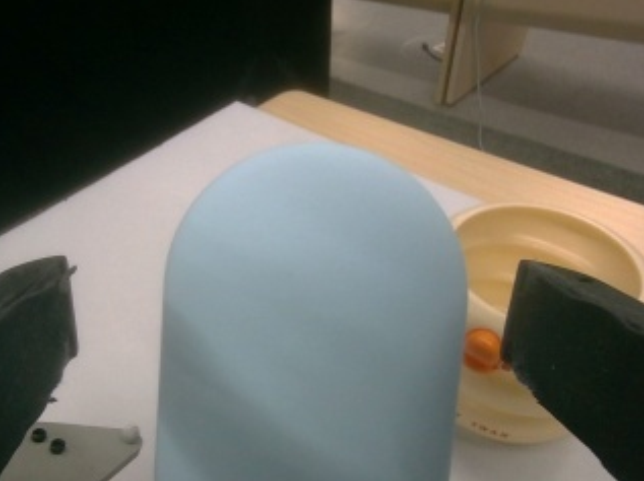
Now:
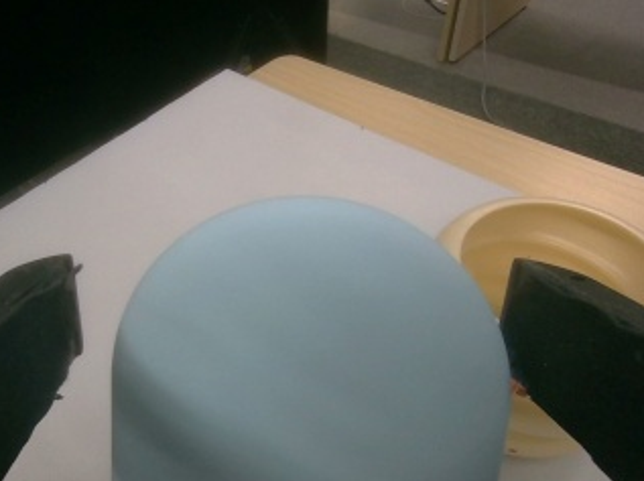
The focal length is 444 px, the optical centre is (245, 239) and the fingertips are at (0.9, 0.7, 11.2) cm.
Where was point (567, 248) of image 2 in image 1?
[549, 249]
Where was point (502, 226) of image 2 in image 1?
[490, 229]
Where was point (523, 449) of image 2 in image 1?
[512, 434]
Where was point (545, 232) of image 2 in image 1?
[528, 235]
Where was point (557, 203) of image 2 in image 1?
[538, 207]
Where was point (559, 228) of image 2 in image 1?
[540, 231]
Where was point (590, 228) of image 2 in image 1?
[566, 230]
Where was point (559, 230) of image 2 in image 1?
[540, 232]
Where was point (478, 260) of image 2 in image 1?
[469, 261]
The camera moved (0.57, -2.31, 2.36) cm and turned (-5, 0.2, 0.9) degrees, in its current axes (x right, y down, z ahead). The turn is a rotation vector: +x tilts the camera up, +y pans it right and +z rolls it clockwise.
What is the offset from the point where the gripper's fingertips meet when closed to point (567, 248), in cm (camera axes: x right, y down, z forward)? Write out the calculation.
Same point in image 1: (549, 249)
Lens distortion: small
Without the rotation = (549, 249) rotated by (5, -0.2, -0.9) degrees = (547, 205)
Parallax in y = 205 - 248 = -43 px
Pixels from centre = 205 - 239 = -34 px
Depth = (focal length * move down - pixels from centre * move ahead) / parallax = (444 * (-2.31) - (-34) * 2.36) / (-43) = (-1025.64 - (-80.24)) / (-43) = -945.4 / (-43) = 22.0 cm
Right of the camera: about 16.2 cm
Down from the camera: about 0.5 cm
From the fingertips = (right, down, depth) - fingertips = (16.2, 0.5, 22.0) - (0.9, 0.7, 11.2) = (15.3, -0.2, 10.8) cm
Is that point where the fingertips would close? no
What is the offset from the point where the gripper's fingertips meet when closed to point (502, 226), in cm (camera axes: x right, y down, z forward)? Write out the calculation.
Same point in image 1: (490, 229)
Lens distortion: small
Without the rotation = (490, 229) rotated by (5, -0.2, -0.9) degrees = (489, 186)
Parallax in y = 186 - 226 = -40 px
Pixels from centre = 186 - 239 = -53 px
Depth = (focal length * move down - pixels from centre * move ahead) / parallax = (444 * (-2.31) - (-53) * 2.36) / (-40) = (-1025.64 - (-125.08)) / (-40) = -900.56 / (-40) = 22.5 cm
Right of the camera = (x - centre x) * depth / focal length = (502 - 245) * 22.5 / 444 = 13.0 cm
Down from the camera = (y - centre y) * depth / focal length = (226 - 239) * 22.5 / 444 = -0.7 cm
From the fingertips = (right, down, depth) - fingertips = (13.0, -0.7, 22.5) - (0.9, 0.7, 11.2) = (12.1, -1.4, 11.3) cm
Is that point where the fingertips would close? no
